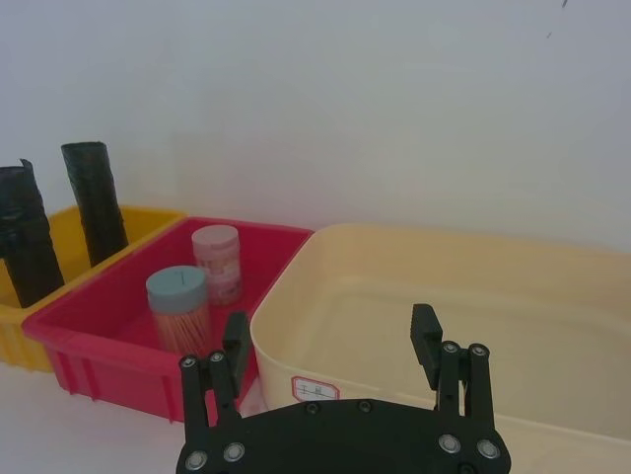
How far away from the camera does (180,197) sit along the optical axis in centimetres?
56.0

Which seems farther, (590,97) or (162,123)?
(162,123)

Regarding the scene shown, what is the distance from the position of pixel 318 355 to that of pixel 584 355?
246 millimetres

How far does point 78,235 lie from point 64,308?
23.1cm

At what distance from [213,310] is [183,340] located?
0.298 feet

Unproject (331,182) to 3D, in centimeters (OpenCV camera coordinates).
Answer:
(1.8, -6.8, 48.2)

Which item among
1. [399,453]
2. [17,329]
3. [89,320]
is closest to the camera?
[399,453]

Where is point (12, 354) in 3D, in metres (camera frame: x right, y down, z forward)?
(-0.269, 0.103, 0.338)

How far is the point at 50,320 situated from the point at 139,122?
31.7 centimetres

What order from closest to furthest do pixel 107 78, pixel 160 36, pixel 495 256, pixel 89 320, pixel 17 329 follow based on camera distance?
pixel 17 329 < pixel 89 320 < pixel 495 256 < pixel 160 36 < pixel 107 78

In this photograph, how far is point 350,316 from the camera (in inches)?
16.36

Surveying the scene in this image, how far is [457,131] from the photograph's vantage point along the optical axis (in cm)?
41.7

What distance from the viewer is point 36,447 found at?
28.0 centimetres

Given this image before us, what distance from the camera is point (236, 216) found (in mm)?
544

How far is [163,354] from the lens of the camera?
264 mm

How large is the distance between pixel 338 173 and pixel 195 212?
22.5 cm

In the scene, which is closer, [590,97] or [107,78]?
[590,97]

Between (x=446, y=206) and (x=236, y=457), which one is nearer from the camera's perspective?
(x=236, y=457)

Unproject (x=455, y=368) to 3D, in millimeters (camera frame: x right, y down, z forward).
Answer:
(51, 48, 141)

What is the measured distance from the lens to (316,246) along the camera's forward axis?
42.6cm

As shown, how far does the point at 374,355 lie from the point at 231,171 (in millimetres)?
303

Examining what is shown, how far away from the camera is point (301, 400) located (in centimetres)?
24.6

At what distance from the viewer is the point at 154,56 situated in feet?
1.60
